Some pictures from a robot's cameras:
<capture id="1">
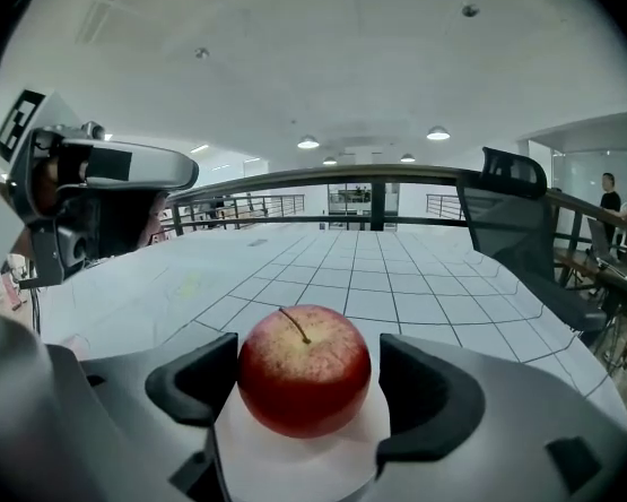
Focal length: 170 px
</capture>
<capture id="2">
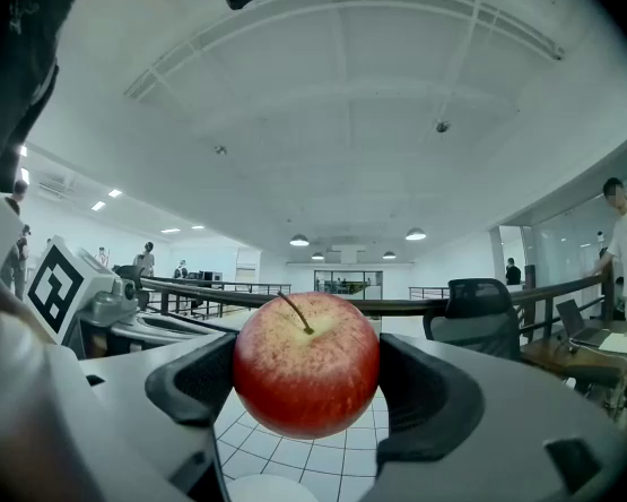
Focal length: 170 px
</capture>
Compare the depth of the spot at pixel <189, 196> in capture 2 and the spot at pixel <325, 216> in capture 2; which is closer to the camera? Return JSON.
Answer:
{"value": "spot at pixel <189, 196> in capture 2"}
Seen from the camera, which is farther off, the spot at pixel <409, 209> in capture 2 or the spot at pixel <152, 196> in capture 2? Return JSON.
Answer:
{"value": "spot at pixel <409, 209> in capture 2"}
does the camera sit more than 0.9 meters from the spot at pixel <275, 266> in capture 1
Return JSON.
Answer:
{"value": false}
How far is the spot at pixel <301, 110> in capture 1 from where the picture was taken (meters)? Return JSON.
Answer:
{"value_m": 3.42}
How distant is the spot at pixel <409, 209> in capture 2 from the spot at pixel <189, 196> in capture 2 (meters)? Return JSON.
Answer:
{"value_m": 5.36}
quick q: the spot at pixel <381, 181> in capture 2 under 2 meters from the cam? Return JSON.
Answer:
{"value": false}
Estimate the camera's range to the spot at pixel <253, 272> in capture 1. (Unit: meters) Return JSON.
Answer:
{"value_m": 0.33}
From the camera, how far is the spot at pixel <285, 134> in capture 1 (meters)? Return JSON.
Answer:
{"value_m": 4.50}
